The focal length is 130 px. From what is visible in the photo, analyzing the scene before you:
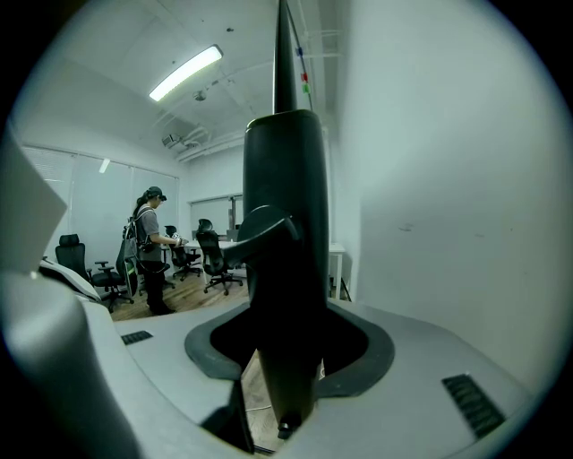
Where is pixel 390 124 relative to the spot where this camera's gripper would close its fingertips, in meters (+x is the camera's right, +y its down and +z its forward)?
(0.625, -0.671, 0.455)

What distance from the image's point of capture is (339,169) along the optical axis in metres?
2.23

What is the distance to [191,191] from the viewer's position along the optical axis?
3010mm

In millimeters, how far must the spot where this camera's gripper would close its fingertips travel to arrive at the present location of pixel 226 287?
2532

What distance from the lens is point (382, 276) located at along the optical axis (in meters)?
0.83

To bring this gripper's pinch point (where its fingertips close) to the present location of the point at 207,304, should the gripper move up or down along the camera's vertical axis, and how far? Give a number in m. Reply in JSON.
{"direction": "down", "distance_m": 1.057}

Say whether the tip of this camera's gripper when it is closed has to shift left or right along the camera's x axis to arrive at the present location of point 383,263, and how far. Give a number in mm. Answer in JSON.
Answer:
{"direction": "right", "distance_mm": 705}

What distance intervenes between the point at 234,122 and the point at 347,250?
3541 millimetres

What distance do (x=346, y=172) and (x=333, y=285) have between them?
6.089 ft

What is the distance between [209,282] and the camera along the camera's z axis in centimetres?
227.5

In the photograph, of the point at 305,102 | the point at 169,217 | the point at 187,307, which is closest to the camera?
the point at 187,307

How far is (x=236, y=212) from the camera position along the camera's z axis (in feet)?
9.16

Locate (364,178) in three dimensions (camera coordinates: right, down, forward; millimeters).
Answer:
(763, -483, 1172)

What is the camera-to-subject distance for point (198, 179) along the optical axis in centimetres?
294.9

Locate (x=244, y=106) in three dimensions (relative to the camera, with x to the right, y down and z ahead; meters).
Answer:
(-0.871, -2.532, 2.170)

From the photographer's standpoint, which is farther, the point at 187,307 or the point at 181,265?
the point at 181,265

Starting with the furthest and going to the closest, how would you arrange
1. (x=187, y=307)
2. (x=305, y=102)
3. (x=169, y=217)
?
1. (x=169, y=217)
2. (x=305, y=102)
3. (x=187, y=307)

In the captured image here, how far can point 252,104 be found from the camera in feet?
7.07

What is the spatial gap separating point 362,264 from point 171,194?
397.4 centimetres

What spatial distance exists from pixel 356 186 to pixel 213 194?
289.0cm

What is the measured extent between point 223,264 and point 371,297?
6.685 ft

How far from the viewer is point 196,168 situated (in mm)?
2961

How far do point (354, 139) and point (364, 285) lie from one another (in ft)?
5.24

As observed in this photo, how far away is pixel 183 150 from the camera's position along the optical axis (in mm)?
2666

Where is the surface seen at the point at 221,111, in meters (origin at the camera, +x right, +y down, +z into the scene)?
(-1.405, -2.510, 2.199)

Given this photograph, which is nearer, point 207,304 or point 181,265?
point 207,304

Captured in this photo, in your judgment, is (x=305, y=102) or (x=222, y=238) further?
(x=222, y=238)
